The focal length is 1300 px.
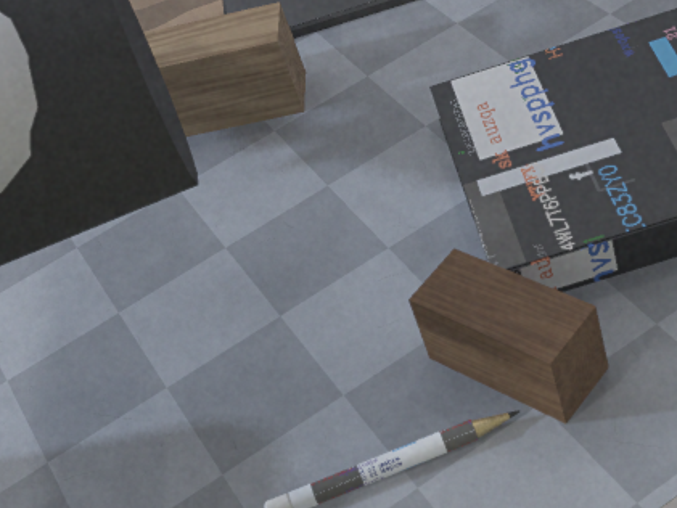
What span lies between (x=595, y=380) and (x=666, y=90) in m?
0.152

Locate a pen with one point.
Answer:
[381,467]

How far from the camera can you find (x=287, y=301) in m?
0.592

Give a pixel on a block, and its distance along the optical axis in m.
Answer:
(230, 69), 0.665 m

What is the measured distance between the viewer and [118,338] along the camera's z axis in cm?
60.6

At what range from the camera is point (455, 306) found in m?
0.511

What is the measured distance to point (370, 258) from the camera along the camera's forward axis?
596 mm

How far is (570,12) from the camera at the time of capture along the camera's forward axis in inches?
26.83

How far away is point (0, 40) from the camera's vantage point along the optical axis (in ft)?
1.398

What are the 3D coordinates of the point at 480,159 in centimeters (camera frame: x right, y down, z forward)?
(6.4, -4.3, 58.7)

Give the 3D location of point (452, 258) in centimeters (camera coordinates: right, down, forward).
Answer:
(4.7, 0.2, 52.9)

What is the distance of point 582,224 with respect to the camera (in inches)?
21.36

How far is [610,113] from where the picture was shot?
0.585 metres
